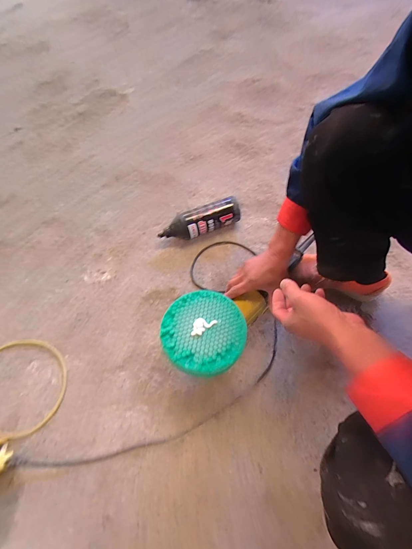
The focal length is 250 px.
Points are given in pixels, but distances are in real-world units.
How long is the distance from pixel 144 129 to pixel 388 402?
1.14m

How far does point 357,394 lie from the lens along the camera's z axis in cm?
27.9

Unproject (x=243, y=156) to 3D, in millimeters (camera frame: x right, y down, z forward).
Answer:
(147, -464, 963)

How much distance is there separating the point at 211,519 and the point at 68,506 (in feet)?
0.98

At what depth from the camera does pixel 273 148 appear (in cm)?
98.0

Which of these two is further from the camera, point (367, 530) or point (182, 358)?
point (182, 358)

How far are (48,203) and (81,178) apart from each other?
0.15 meters

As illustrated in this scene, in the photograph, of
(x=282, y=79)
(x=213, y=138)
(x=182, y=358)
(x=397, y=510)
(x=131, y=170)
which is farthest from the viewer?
(x=282, y=79)

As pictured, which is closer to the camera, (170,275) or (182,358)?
(182,358)

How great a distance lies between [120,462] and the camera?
0.54m

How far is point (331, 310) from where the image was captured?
32.2 cm

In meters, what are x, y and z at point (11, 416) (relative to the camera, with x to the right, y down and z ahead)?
(-0.459, 0.334, 0.580)

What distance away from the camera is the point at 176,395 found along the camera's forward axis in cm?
59.5

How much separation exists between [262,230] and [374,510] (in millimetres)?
668

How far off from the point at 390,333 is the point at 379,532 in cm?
53.7

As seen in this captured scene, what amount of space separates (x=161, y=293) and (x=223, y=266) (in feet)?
0.66

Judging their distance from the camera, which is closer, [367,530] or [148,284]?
[367,530]

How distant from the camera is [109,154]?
3.061 feet

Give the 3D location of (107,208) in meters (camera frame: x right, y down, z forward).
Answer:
(-0.333, -0.223, 0.834)

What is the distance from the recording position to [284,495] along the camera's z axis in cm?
51.7

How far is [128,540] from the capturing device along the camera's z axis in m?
0.48

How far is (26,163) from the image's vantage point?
3.039 feet

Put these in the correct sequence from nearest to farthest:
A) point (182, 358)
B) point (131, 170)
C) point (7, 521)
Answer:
1. point (182, 358)
2. point (7, 521)
3. point (131, 170)
